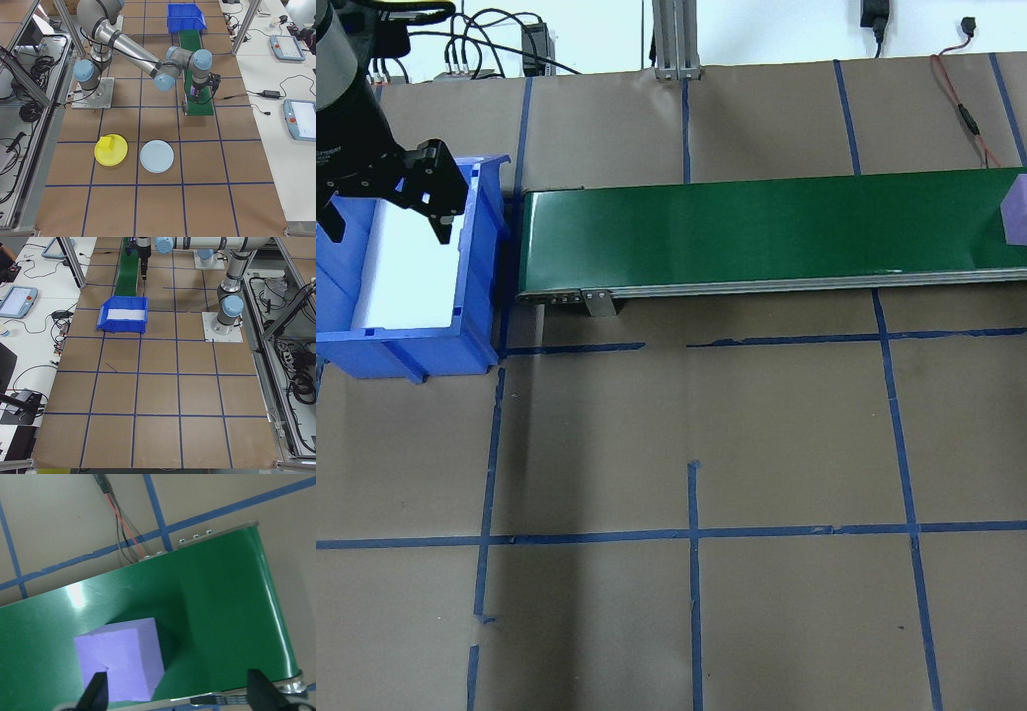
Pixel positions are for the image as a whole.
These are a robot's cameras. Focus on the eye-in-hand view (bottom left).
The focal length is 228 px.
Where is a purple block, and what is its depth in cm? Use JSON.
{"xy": [121, 659], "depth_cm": 19.5}
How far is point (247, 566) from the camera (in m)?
0.223
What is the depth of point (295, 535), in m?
0.276
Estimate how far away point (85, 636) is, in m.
0.205
